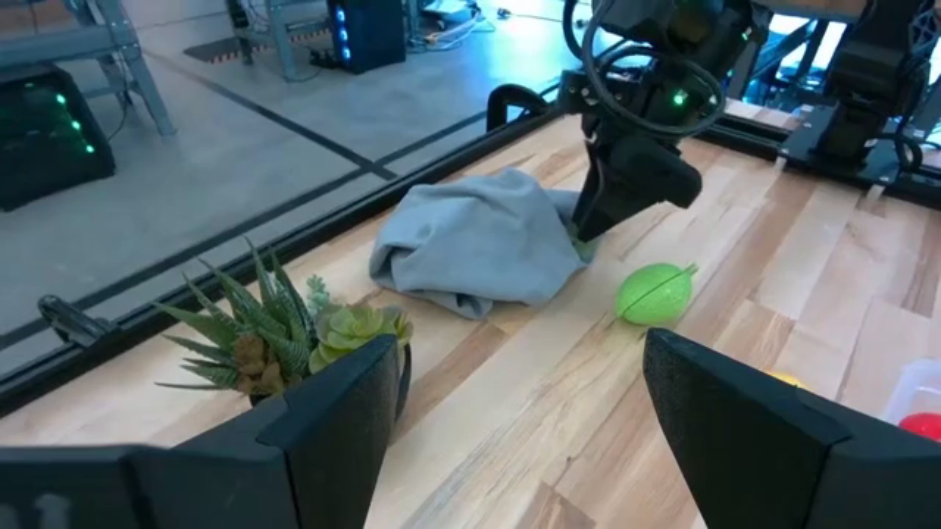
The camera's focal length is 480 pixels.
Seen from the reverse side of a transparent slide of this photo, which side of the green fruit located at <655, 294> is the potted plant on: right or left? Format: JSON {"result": "right"}
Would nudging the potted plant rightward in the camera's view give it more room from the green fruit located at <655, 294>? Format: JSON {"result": "no"}
